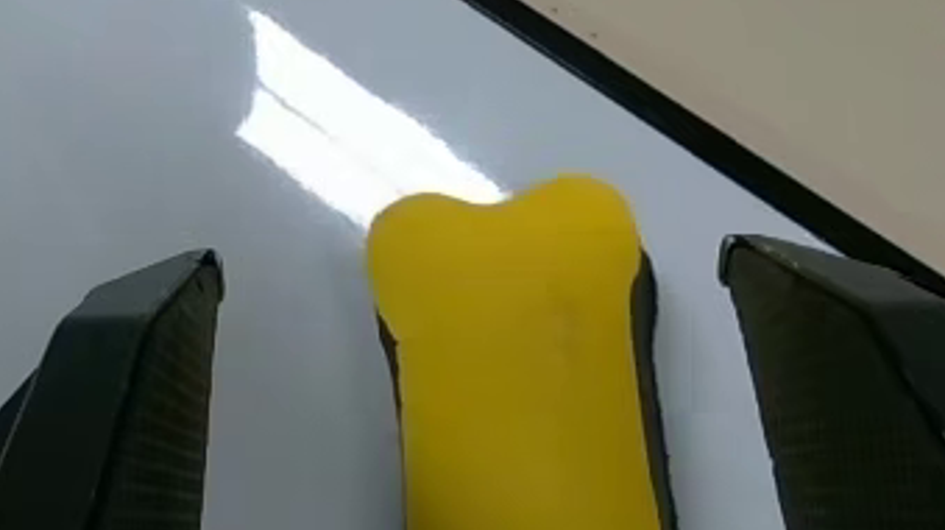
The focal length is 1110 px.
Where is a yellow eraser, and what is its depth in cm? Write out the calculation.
Position in the image: (544, 486)
Edge pixels: (405, 509), (669, 492)
Span in pixels = sqrt((669 - 405)**2 + (509 - 492)**2) = 265 px
Real span ~ 3.2 cm
Depth = focal length * real span / span in pixels = 1110 * 3.2 / 265 = 13.4 cm
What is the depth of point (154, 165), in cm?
17.1
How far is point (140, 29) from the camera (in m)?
0.178
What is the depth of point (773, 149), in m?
0.164
